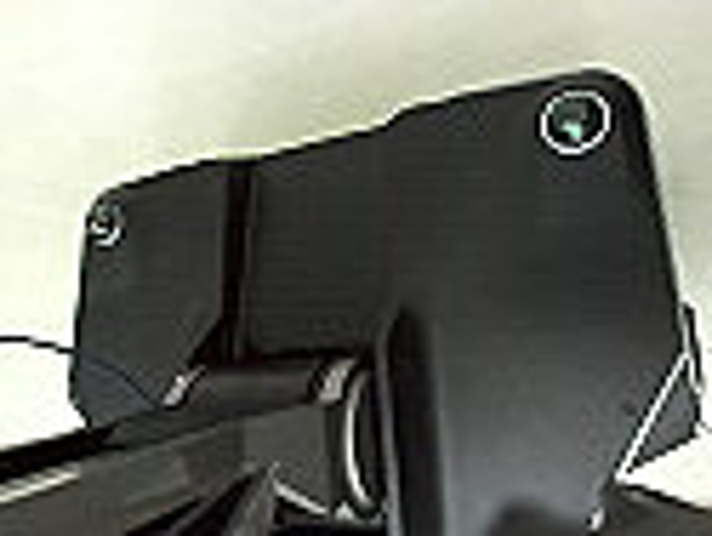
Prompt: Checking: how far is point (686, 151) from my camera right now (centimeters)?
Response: Roughly 63.6 cm from the viewpoint.

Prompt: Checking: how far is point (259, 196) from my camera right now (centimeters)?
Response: Roughly 61.1 cm from the viewpoint.

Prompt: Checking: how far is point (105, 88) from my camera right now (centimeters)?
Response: Roughly 107.4 cm from the viewpoint.

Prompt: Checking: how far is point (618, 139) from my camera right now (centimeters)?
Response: Roughly 41.2 cm from the viewpoint.

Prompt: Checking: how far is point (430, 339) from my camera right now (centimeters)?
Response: Roughly 44.3 cm from the viewpoint.

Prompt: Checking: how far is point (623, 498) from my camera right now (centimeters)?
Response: Roughly 9.7 cm from the viewpoint.

